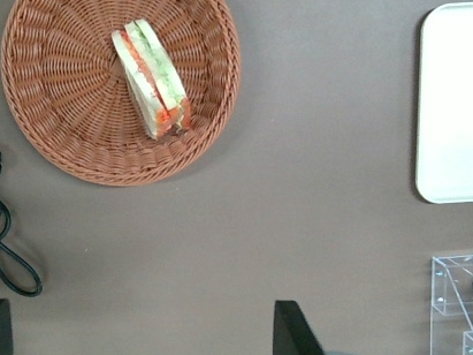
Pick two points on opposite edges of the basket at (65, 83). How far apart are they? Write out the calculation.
Physical span ≈ 28.8 cm
Edges: (1, 62), (238, 62)
Apparent span = 238 - 1 = 237 px
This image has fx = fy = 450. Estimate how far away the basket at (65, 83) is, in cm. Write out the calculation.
Depth = focal length · physical span / apparent span = 450 · 28.8 / 237 = 54.7 cm
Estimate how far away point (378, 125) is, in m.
0.605
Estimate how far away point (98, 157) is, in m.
0.586
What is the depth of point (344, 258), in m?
0.640
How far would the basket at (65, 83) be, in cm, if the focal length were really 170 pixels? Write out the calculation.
Depth = focal length · physical span / apparent span = 170 · 28.8 / 237 = 20.7 cm
